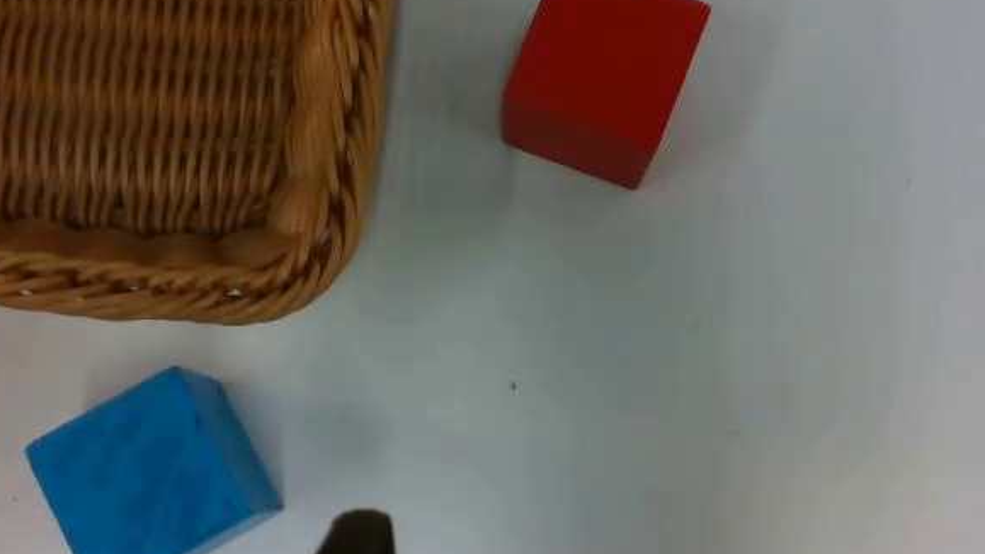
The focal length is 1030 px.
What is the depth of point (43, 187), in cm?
34.6
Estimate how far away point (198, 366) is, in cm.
34.7
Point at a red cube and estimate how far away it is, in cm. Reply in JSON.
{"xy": [608, 51], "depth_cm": 30.9}
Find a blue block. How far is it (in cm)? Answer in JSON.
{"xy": [152, 478], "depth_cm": 29.3}
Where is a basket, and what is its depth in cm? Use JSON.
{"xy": [143, 48], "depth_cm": 35.1}
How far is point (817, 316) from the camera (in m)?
0.340
